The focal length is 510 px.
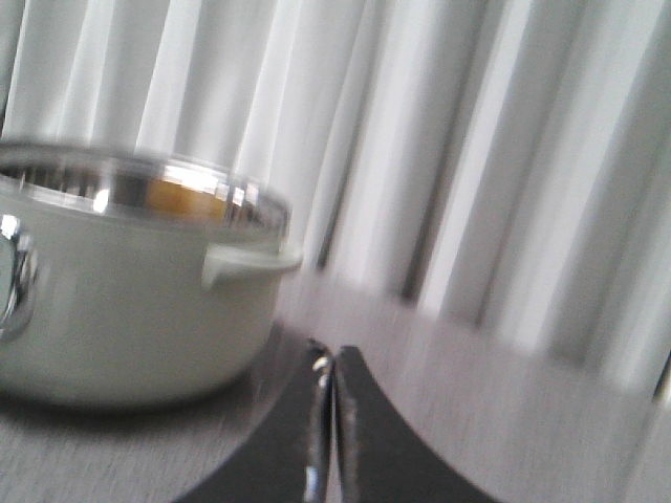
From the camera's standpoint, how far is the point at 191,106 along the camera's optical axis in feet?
2.773

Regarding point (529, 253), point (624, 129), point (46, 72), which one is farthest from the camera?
point (46, 72)

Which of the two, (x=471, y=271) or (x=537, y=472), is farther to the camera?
(x=471, y=271)

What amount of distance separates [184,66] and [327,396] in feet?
2.758

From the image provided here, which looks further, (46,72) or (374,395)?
(46,72)

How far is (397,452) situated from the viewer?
0.071m

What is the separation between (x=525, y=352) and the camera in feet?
2.251

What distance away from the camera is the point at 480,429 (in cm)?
46.1

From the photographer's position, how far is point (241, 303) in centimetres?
33.8

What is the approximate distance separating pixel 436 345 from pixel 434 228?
0.550 feet

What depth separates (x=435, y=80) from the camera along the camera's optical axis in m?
0.683

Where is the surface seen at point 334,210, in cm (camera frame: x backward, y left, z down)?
(-77.6, 0.7, -4.6)

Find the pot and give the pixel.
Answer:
(127,294)

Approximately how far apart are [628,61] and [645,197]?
0.544 ft

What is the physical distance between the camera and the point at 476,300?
717 mm

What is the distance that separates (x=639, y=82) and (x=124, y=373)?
61.9 cm

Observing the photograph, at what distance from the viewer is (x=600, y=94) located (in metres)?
0.623

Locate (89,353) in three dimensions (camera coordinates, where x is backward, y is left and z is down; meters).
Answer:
(-0.302, 0.146, 0.066)
